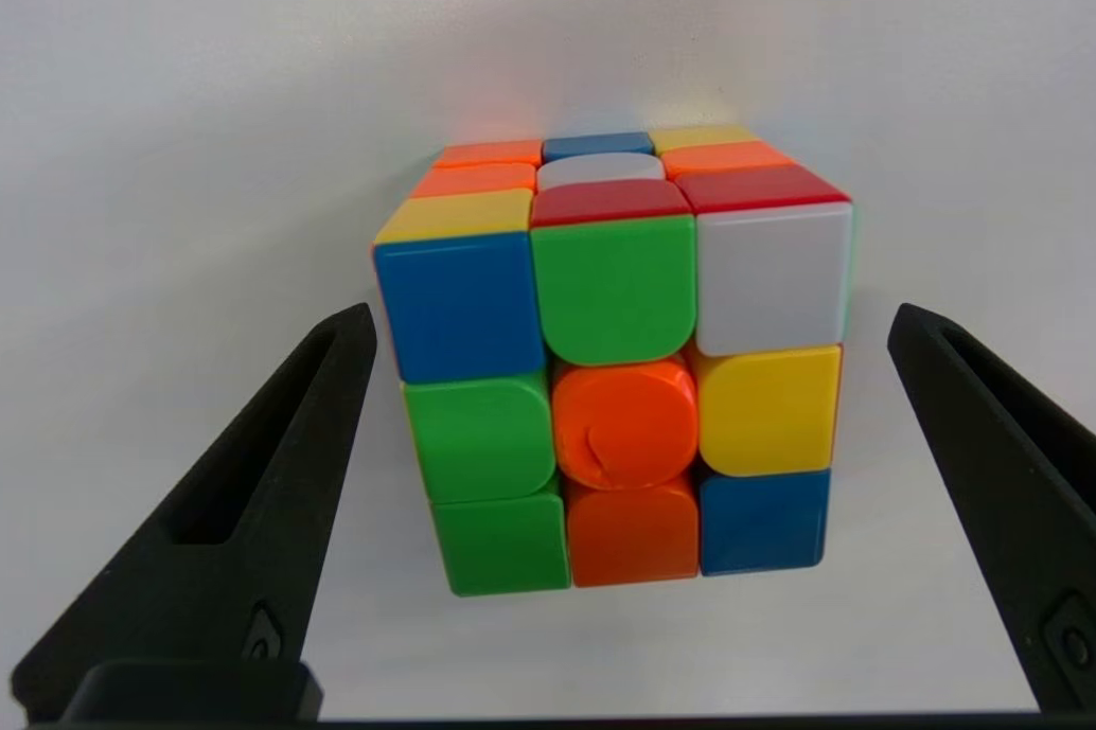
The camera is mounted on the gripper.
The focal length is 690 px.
### how wide the cube near 478,419 is? Round it.
2 cm

### please estimate depth for the cube near 478,419
Round it.
9 cm

